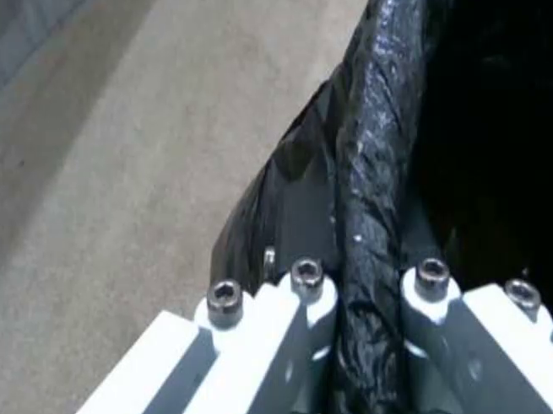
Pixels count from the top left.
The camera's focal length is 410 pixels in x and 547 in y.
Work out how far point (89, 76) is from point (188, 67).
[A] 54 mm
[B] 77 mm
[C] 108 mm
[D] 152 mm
D
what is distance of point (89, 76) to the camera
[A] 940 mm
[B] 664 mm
B
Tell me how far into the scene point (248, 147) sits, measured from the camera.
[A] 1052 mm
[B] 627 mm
B
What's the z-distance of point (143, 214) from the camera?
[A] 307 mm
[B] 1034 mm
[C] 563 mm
C
